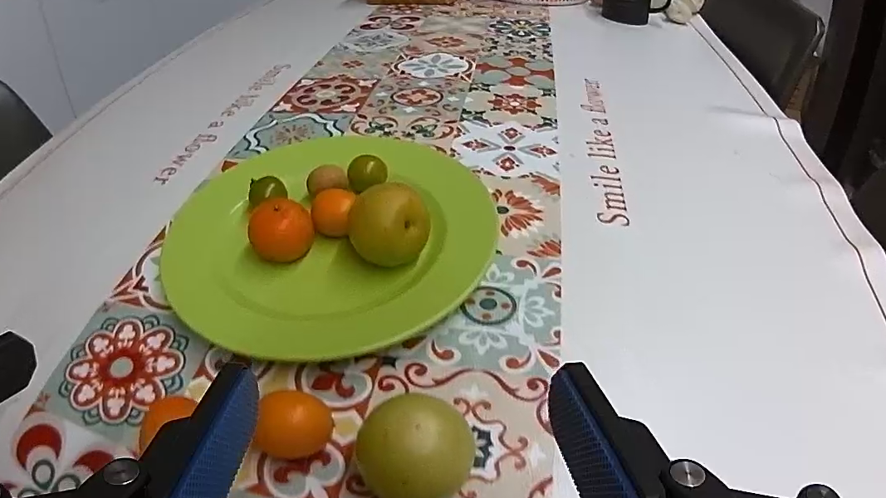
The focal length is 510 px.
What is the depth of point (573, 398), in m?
0.102
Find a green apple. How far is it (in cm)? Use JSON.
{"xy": [389, 216], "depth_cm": 28.3}
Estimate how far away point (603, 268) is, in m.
0.305
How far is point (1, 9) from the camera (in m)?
0.761
